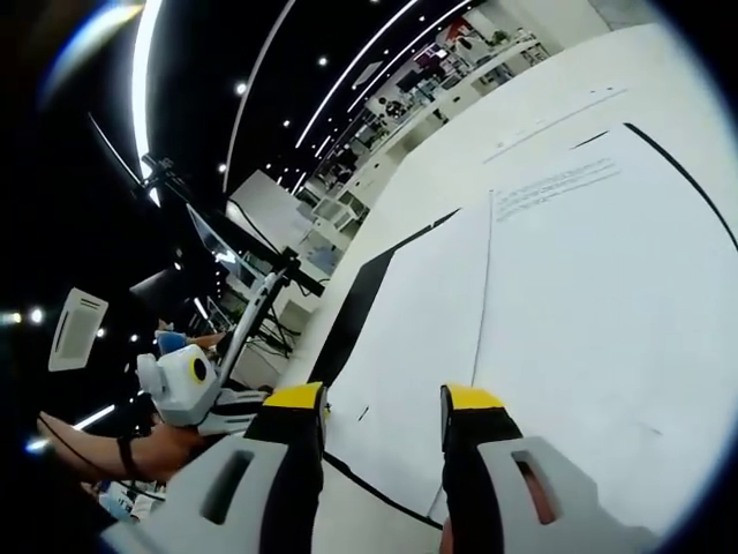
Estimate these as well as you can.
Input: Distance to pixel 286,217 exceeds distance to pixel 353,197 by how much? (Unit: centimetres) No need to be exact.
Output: 118 cm.
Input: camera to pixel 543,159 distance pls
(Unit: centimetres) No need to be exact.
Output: 20 cm.
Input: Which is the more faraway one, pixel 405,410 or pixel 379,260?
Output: Pixel 379,260.
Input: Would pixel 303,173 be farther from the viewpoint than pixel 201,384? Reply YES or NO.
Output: YES.
